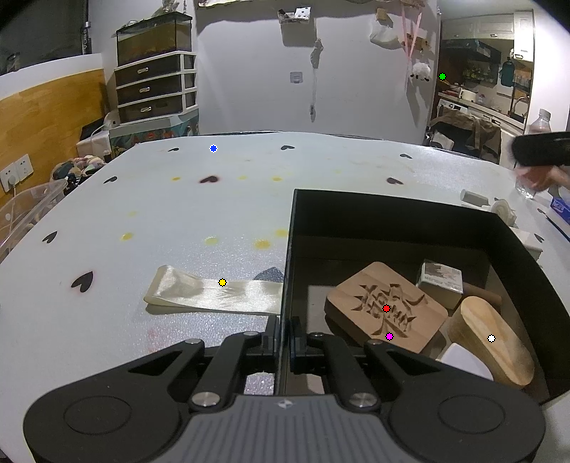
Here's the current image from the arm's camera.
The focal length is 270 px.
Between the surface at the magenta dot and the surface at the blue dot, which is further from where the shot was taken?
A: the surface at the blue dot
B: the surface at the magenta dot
A
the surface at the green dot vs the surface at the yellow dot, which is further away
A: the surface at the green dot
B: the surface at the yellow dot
A
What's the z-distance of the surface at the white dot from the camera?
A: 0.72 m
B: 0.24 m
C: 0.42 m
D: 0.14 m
D
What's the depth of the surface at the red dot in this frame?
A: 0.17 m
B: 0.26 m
A
